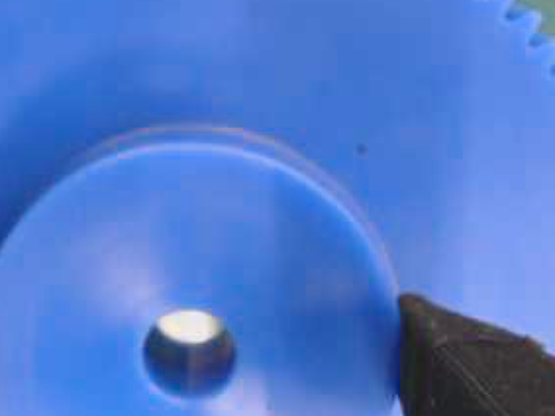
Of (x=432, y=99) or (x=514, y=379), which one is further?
(x=432, y=99)

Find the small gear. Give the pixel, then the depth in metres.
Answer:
(204, 69), 0.162 metres

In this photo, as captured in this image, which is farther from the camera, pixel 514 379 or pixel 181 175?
pixel 181 175

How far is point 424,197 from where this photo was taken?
0.17 metres

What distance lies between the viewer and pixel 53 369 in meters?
0.15

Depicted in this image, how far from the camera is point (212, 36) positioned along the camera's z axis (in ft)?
0.53

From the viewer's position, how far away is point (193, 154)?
15.2cm

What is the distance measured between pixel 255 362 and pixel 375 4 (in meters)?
0.05

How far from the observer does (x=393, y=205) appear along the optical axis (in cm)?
16.6

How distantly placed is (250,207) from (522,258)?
0.129 ft

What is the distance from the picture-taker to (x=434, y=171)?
166mm

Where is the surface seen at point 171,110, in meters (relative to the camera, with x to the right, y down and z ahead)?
(-0.014, -0.013, 0.162)

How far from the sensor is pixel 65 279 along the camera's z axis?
15.4 cm

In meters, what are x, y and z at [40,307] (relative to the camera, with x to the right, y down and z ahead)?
(-0.030, 0.012, 0.154)

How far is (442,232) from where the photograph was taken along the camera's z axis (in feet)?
0.55

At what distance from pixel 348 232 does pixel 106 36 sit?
40 millimetres
